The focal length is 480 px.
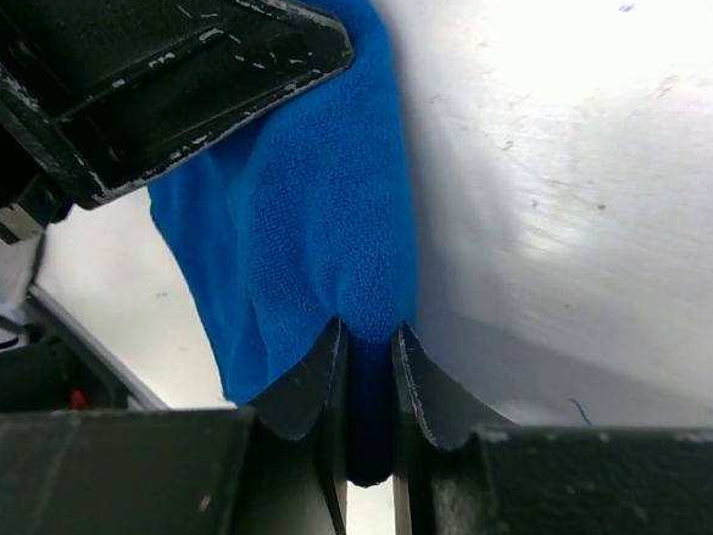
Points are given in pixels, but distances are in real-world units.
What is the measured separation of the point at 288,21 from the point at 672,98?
99mm

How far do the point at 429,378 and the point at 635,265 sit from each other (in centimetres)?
6.8

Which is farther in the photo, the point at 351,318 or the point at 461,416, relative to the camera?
the point at 351,318

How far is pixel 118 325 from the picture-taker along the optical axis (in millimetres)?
364

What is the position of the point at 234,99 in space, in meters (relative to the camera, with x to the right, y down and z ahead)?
(-0.035, -0.048, 0.138)

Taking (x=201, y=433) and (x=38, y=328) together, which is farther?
(x=38, y=328)

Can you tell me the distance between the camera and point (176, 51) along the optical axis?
0.411ft

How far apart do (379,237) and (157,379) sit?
0.260m

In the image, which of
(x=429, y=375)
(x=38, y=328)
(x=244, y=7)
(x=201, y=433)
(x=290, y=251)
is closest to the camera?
(x=201, y=433)

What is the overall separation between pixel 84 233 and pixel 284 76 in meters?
0.304

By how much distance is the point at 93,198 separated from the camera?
0.130m

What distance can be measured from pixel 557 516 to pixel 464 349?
0.447ft

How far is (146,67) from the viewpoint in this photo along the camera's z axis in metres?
0.124

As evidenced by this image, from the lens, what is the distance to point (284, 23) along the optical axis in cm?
13.0

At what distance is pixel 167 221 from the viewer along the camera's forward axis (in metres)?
0.228

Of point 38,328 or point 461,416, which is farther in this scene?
point 38,328

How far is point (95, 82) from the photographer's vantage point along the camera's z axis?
0.126 meters

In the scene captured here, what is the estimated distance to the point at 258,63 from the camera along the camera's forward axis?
134 millimetres

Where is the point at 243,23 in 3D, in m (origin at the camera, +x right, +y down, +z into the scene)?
(-0.030, -0.064, 0.127)

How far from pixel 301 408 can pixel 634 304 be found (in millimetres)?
95

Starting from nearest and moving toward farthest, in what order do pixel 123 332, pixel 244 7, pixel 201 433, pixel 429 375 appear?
pixel 201 433 → pixel 429 375 → pixel 244 7 → pixel 123 332

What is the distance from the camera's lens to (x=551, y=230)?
136mm

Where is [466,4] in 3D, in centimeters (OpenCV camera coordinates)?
(3.2, -7.8, 14.1)
